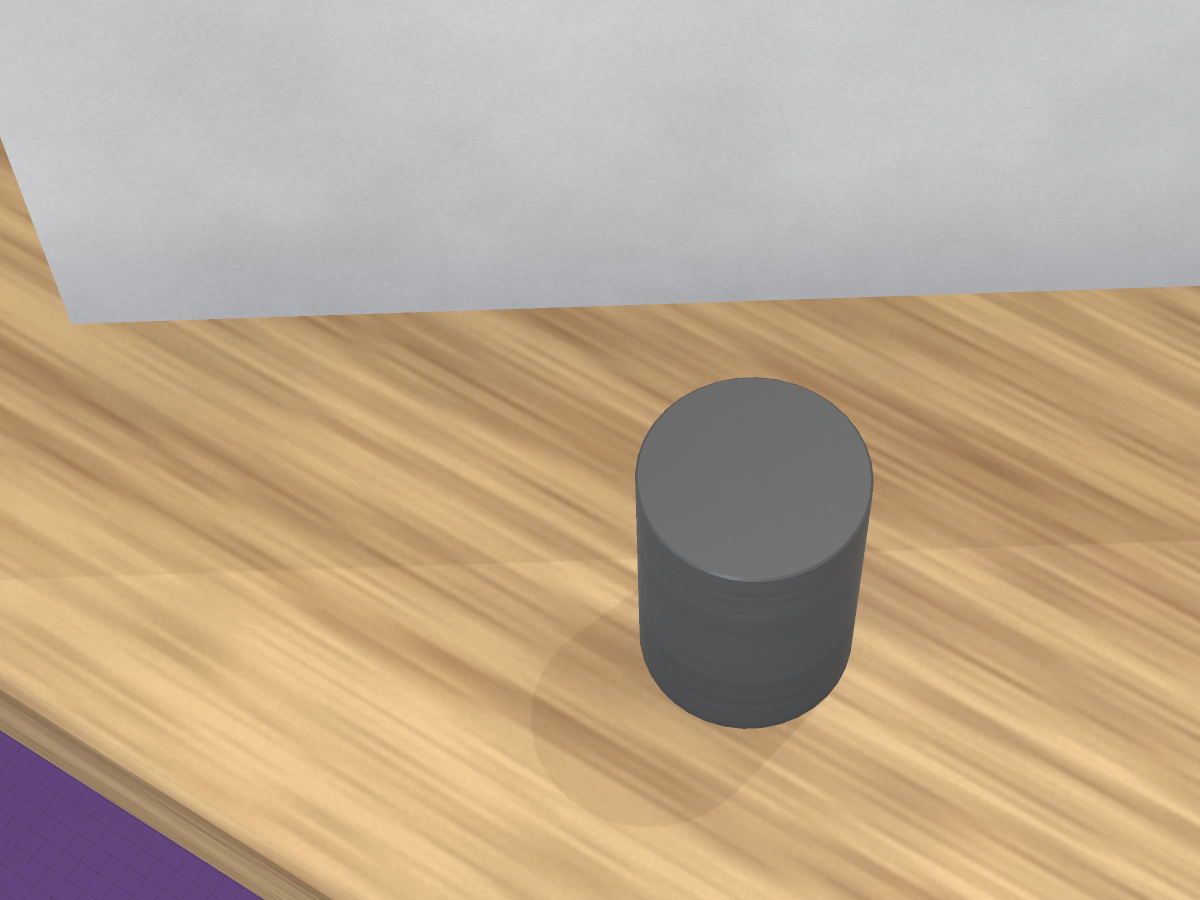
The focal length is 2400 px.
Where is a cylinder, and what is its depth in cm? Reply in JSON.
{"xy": [750, 549], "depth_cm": 35.2}
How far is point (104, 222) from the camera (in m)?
0.413
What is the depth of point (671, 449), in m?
0.361
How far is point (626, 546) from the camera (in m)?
0.411
